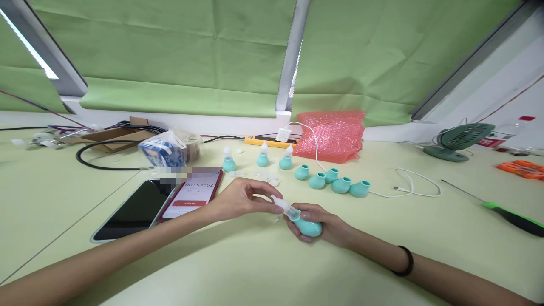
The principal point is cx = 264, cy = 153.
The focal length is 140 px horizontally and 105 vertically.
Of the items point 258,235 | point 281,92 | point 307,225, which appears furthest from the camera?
point 281,92

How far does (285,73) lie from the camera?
50.1 centimetres

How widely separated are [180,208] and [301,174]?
0.283 metres

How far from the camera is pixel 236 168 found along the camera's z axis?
1.284 feet

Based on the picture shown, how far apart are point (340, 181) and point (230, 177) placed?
10.59 inches

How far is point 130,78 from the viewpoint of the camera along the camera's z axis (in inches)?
19.81

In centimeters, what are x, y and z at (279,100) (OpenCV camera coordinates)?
(6.5, -29.8, 57.3)

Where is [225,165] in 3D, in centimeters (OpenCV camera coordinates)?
(-10.3, 4.0, 35.9)

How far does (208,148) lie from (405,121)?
0.880 m

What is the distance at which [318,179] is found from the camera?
321 millimetres

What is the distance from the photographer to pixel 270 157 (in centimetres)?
48.3

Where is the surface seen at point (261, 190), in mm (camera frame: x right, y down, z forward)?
(-6, 80, 221)

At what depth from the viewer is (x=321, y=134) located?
17.78 inches

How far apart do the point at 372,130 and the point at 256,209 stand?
0.757 metres

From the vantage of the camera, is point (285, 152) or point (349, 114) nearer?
point (285, 152)

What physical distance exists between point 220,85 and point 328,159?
1.798ft

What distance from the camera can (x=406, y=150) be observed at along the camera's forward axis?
2.060 feet

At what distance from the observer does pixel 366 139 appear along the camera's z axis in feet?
2.253

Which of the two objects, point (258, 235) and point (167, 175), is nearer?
point (258, 235)

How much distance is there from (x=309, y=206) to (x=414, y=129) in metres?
0.847

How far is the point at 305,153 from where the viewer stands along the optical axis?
1.516 ft

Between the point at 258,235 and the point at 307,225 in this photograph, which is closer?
the point at 307,225

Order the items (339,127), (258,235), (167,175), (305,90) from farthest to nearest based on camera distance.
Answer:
(305,90), (339,127), (167,175), (258,235)
